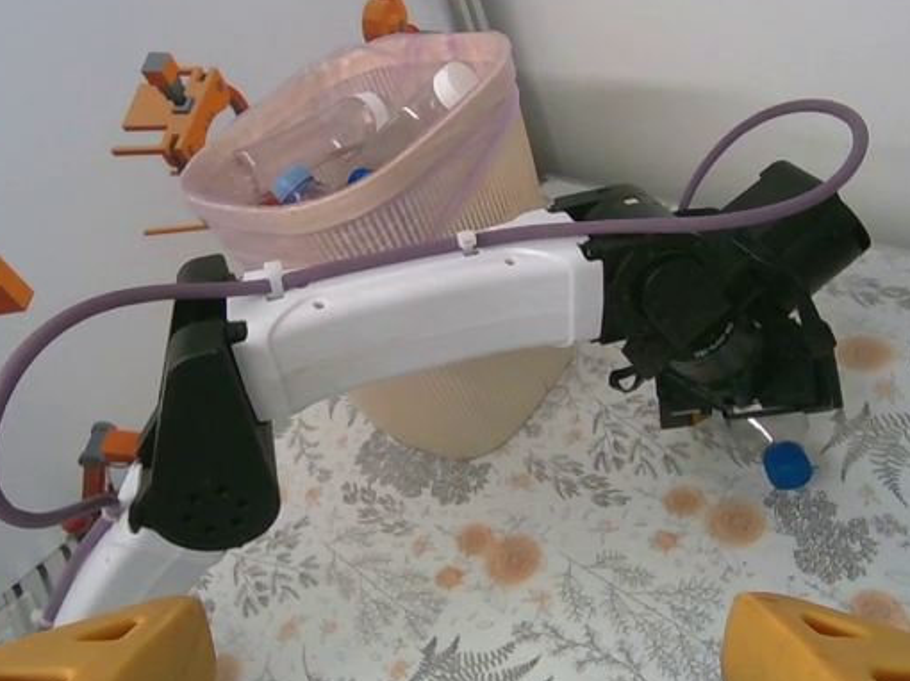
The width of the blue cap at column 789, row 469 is 1.3 in.
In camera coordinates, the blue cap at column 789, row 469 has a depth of 19.6 in.
